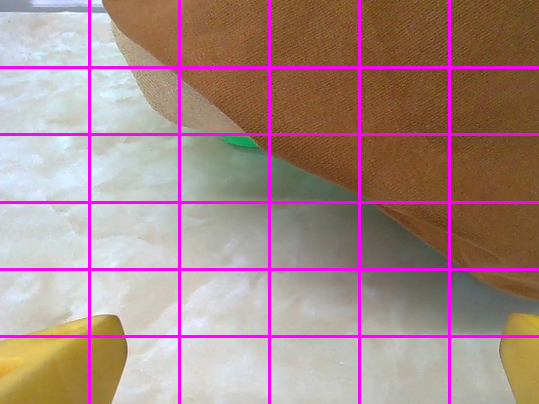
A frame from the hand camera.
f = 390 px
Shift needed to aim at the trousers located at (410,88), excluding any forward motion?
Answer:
Right 2.8cm and up 5.1cm.
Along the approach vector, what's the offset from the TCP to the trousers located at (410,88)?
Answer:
4.4cm.
